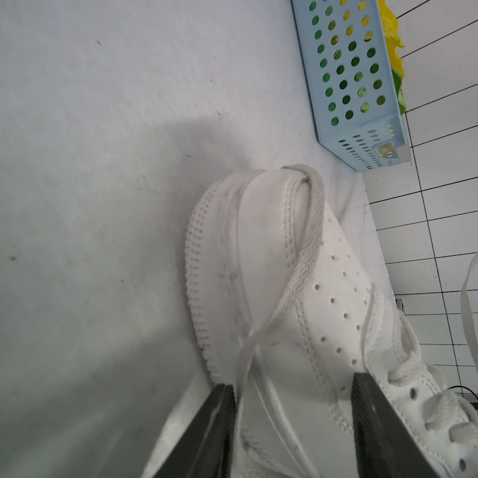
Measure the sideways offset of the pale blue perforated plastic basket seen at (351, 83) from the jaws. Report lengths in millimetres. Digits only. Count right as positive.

71

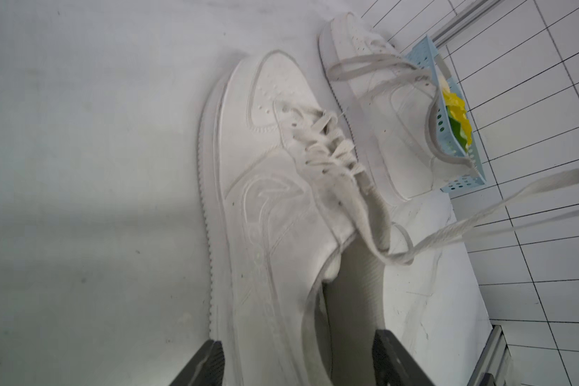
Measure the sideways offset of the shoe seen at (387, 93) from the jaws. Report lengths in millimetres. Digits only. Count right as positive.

127

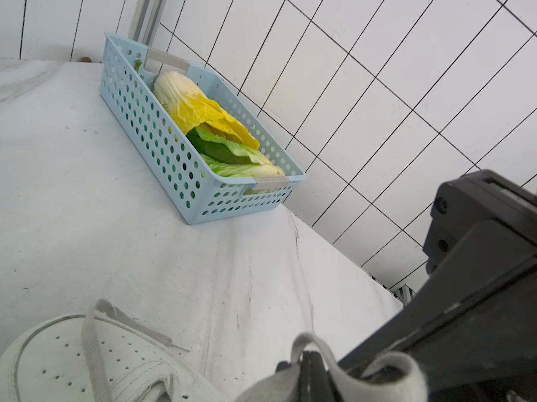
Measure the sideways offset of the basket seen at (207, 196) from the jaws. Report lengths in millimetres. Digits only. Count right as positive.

-86

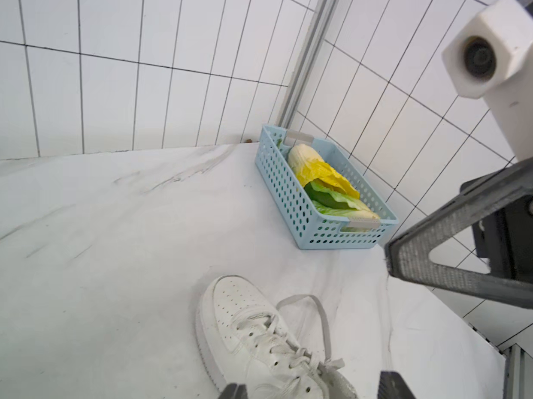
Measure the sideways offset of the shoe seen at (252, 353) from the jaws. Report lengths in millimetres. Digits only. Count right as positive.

-40

